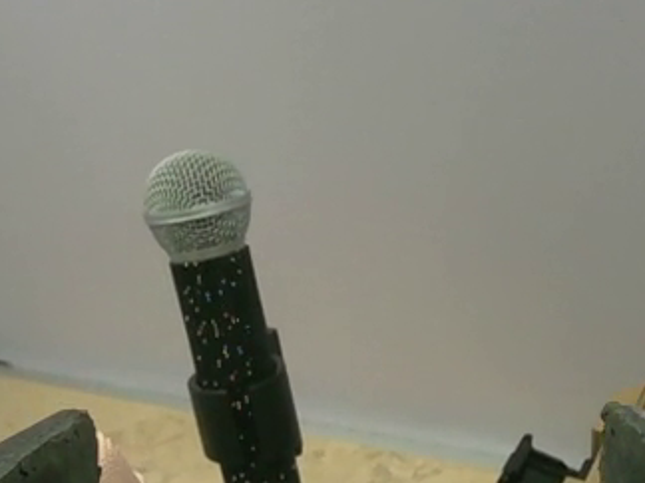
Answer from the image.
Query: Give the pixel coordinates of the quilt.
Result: not in view
Query: Need to know the nearer one: the spot at pixel (208, 179) or the spot at pixel (524, 241).
Result: spot at pixel (208, 179)
Query: So how far away from us is the spot at pixel (32, 136) in this picture? Report lengths in cm.
Result: 85.7
Query: Guess how far the black microphone is from the lens. Report lengths in cm.
Result: 41.0
